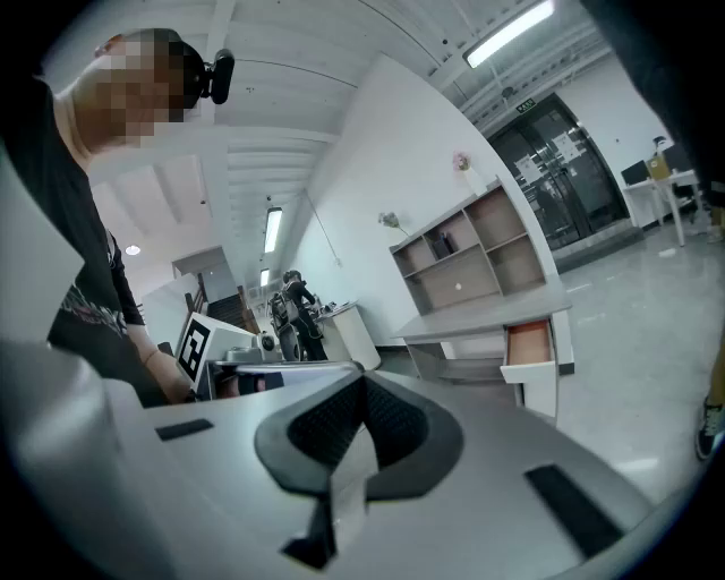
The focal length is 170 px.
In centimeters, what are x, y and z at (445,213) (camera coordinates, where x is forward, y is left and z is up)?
(82.6, -44.8, 40.2)

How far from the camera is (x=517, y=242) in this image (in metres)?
0.63

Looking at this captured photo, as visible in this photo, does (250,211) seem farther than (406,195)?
Yes

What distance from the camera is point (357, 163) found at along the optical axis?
1222 millimetres

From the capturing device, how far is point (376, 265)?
142.5cm

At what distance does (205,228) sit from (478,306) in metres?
4.34

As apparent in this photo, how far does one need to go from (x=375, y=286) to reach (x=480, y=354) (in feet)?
3.18

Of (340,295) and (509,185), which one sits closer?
(509,185)

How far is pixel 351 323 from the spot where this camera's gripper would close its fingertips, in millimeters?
1373

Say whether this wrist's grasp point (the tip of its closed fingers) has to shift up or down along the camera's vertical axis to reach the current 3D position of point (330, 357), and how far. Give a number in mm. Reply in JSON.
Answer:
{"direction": "down", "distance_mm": 720}

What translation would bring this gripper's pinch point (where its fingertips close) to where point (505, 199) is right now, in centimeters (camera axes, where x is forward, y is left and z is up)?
(50.0, -67.3, 46.4)

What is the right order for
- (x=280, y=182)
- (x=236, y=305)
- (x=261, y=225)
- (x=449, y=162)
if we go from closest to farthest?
(x=449, y=162) < (x=280, y=182) < (x=261, y=225) < (x=236, y=305)

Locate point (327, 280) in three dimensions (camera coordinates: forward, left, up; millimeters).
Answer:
(2167, 437, 105)

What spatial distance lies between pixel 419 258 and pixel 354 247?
70.8cm

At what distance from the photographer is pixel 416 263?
3.589 feet

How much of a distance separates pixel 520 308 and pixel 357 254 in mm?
1308

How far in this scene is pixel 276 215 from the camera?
1.74 m

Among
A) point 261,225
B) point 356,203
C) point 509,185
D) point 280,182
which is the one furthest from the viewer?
point 261,225

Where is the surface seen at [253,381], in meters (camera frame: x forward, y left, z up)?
(0.103, 0.078, -0.067)

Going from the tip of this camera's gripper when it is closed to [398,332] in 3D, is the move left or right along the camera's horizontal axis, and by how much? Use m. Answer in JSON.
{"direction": "right", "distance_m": 0.216}

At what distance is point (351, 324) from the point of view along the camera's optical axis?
1.45m

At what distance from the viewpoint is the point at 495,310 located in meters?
0.58

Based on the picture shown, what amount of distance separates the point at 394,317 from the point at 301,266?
190.4 centimetres

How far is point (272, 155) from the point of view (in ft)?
4.18

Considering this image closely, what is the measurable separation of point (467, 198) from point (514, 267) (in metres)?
0.42

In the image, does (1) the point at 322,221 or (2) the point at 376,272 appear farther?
(1) the point at 322,221

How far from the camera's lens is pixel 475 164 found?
0.66 meters
